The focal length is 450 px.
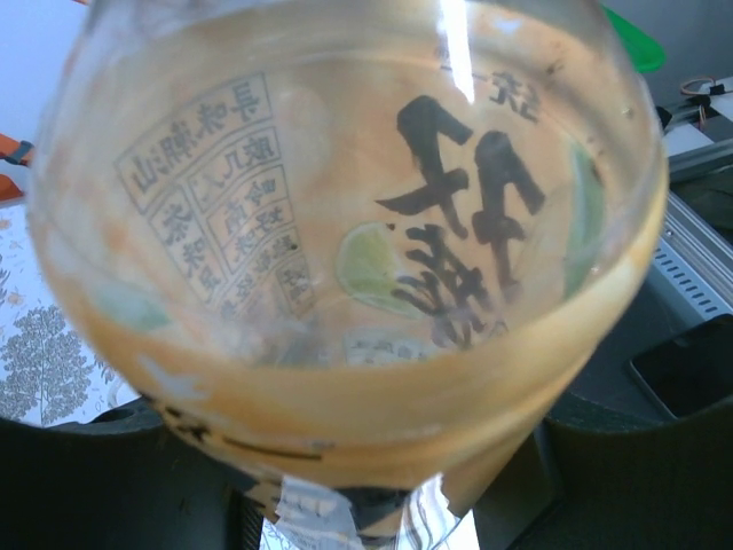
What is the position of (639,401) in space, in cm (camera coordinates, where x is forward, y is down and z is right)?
(48.3, 13.7, 30.2)

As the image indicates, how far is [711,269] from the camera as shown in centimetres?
59.4

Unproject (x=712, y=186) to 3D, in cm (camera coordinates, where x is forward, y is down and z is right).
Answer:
(69.0, -14.0, 54.6)

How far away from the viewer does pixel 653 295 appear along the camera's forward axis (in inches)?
22.35

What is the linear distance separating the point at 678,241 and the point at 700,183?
14.5 centimetres

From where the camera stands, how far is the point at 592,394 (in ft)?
1.595

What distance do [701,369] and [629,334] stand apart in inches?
3.13

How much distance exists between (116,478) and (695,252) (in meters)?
0.743

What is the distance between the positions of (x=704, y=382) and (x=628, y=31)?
25.86 inches

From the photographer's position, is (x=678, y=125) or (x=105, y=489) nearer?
(x=105, y=489)

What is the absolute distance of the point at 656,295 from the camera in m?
0.568

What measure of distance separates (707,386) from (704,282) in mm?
162

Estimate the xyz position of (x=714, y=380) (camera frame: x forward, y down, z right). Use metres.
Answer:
(0.493, 0.117, 0.391)

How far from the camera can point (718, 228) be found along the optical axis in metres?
0.638

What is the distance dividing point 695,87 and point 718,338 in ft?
1.434

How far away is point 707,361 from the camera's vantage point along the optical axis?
50.8 cm

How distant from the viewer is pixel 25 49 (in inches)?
22.15

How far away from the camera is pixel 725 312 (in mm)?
555

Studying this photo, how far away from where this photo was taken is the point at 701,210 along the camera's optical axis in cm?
65.9

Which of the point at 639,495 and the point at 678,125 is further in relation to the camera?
the point at 678,125
